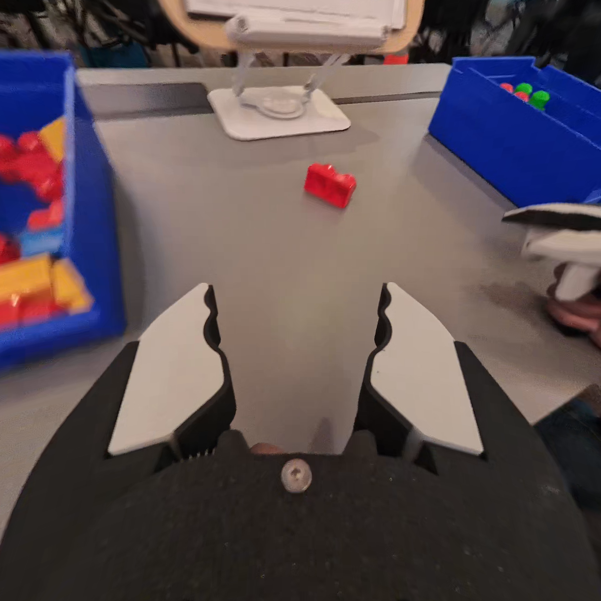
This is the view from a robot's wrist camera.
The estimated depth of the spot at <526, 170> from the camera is 14.3 inches.
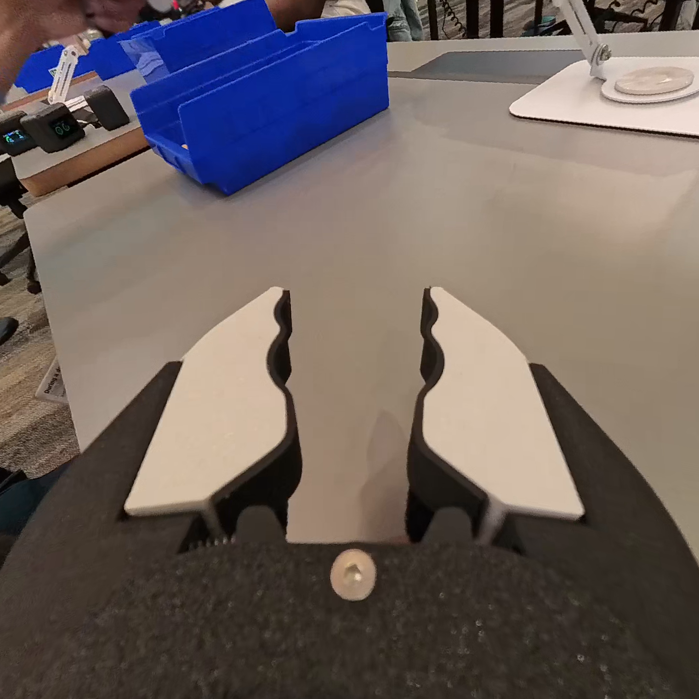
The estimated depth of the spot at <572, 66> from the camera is 16.4 inches.
